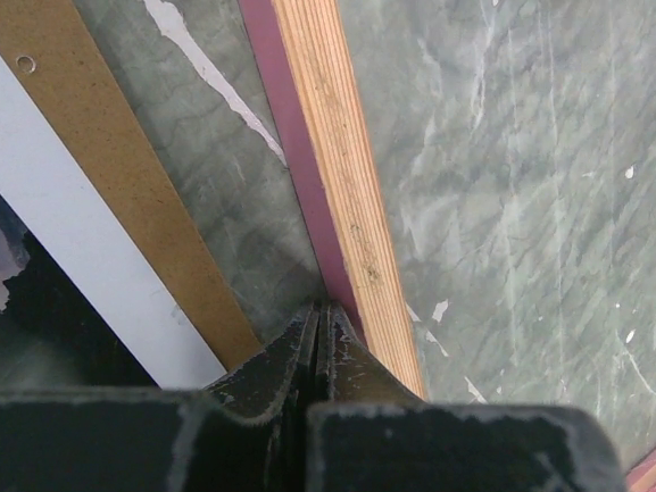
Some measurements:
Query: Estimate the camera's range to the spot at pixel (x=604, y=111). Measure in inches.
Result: about 7.5in
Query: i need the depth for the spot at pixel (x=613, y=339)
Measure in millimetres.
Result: about 247mm
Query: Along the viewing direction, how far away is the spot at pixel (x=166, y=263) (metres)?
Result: about 0.124m
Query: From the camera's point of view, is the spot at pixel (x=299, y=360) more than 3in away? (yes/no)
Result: yes
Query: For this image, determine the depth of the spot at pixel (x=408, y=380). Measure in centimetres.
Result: about 17.5cm
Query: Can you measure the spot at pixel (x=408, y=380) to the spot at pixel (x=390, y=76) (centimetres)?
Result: about 10.3cm
